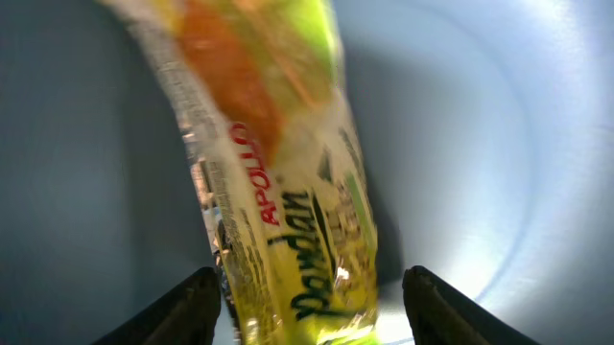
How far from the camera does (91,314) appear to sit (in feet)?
0.34

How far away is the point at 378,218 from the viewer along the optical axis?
100 mm

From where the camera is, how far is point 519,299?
0.10 m

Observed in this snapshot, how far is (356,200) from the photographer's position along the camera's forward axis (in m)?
0.09

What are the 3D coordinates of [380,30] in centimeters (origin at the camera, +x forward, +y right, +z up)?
(9.1, 2.1, 4.2)

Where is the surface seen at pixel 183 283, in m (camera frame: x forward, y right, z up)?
(0.081, -0.033, -0.029)

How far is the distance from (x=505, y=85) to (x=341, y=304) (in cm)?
8.1

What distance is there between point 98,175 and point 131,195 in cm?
1.2

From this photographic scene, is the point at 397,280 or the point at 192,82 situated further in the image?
the point at 397,280

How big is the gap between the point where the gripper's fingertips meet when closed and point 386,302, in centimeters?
2.9

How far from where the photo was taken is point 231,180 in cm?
7.9

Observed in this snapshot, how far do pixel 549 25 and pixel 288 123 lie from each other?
0.275 ft

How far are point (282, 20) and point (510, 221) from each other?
0.09 m

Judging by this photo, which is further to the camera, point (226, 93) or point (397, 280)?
point (397, 280)

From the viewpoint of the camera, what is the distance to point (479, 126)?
0.313 ft

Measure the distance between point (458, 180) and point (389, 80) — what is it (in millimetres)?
38

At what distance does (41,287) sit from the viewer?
10.1 centimetres

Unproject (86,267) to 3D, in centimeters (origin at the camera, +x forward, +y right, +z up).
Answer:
(9.9, -7.2, -3.1)

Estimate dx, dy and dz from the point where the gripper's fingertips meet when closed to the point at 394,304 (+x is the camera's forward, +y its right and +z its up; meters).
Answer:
(0.008, 0.029, -0.010)

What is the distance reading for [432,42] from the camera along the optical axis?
0.09m

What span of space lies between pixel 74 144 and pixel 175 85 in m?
0.04

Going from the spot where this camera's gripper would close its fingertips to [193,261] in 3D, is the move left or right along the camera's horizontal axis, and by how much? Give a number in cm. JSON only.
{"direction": "left", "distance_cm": 3.6}

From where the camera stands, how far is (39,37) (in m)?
0.09
